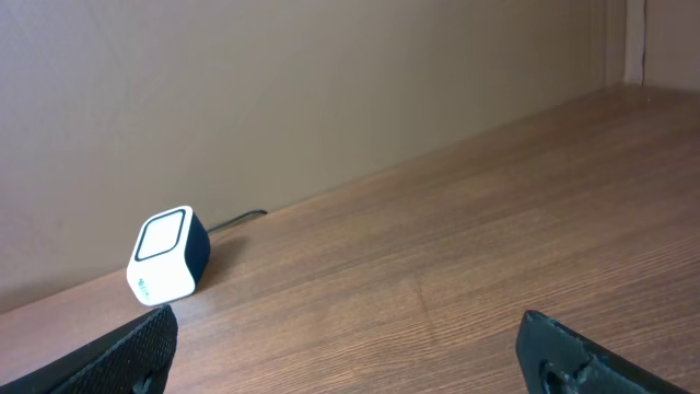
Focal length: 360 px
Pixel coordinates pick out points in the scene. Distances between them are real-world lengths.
**how far the point at (127, 286) from the point at (690, 119)**
0.848 m

**Determine whether the point at (690, 119) is positioned at a distance of less than 0.2 m from the camera.**
No

**Find the distance between the point at (83, 155) and the camera.**
0.559 m

**Given the point at (631, 171) and the point at (127, 286), return the one closer to the camera.**
The point at (631, 171)

**Are the camera and the point at (77, 207) less than 0.3 m apart?**
No

**Depth of the point at (261, 87) from the viewer?**
0.546 m

